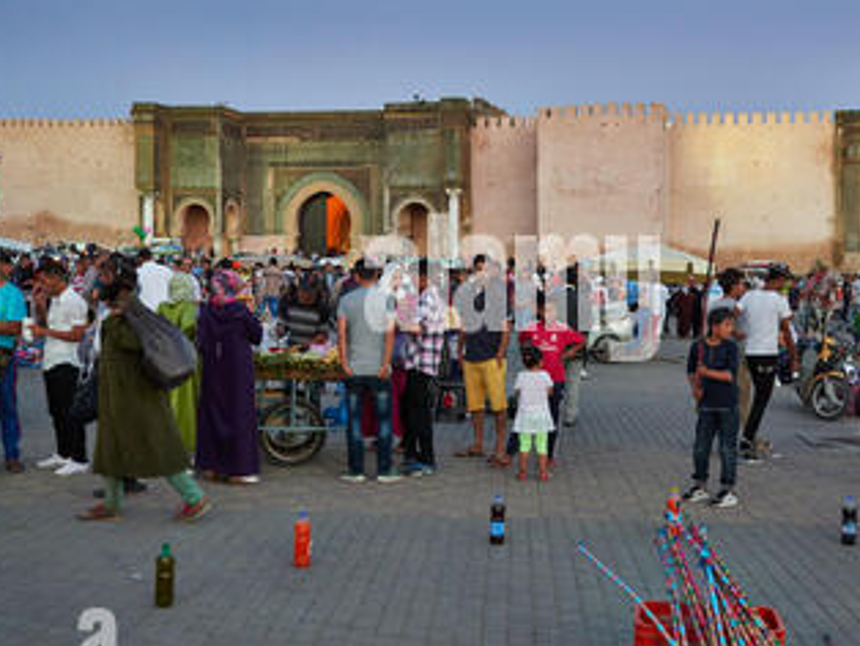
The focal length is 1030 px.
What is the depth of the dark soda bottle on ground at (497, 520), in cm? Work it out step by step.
Opposite edges: (498, 495), (497, 544)
Physical size ≈ 26.8 cm
Size in the image = √((498 - 497)² + (544 - 495)²) = 49 px
Depth = focal length · physical size / size in the image = 1030 · 26.8 / 49 = 563.3 cm
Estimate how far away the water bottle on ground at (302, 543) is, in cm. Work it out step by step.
Opposite edges: (303, 512), (302, 568)
Physical size ≈ 27.8 cm
Size in the image = √((303 - 302)² + (568 - 512)²) = 56 px
Depth = focal length · physical size / size in the image = 1030 · 27.8 / 56 = 511.3 cm
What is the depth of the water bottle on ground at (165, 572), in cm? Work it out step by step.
Opposite edges: (165, 543), (163, 608)
Physical size ≈ 28.2 cm
Size in the image = √((165 - 163)² + (608 - 543)²) = 65 px
Depth = focal length · physical size / size in the image = 1030 · 28.2 / 65 = 446.9 cm
